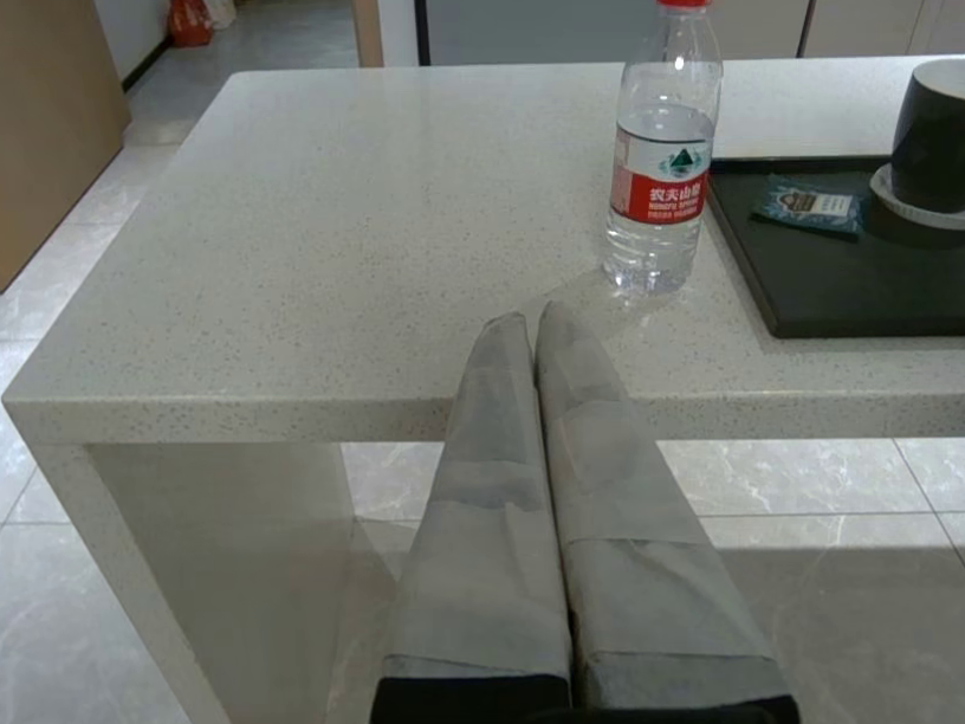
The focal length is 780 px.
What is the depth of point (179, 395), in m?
0.477
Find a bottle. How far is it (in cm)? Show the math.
Position in the image: (673, 75)
Edges: (617, 121), (713, 133)
Apparent size = √((713 − 617)² + (133 − 121)²) = 97 px
Physical size ≈ 6.0 cm
Depth = focal length × physical size ÷ apparent size = 780 × 6.0 ÷ 97 = 48.2 cm
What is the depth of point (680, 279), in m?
0.560
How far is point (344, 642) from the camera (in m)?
1.308
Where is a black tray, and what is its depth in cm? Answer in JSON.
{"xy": [914, 282], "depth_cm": 55.7}
